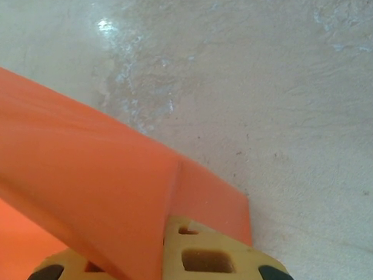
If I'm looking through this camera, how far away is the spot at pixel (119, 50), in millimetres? 298 millimetres
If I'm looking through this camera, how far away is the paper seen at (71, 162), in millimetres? 68 millimetres
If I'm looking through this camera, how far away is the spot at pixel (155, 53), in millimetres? 283 millimetres
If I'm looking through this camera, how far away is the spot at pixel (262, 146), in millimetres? 236 millimetres
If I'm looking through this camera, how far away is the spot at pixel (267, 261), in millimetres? 69 millimetres
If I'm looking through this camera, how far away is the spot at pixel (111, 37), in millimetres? 305 millimetres
